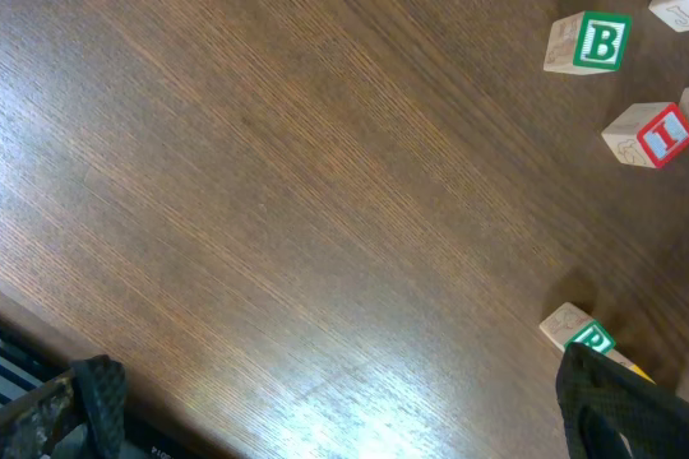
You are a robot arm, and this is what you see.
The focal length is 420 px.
- fingertip offset to the ladybird-marked cube near (590, 33): right by 15.3 cm, up by 7.0 cm, forward by 19.5 cm
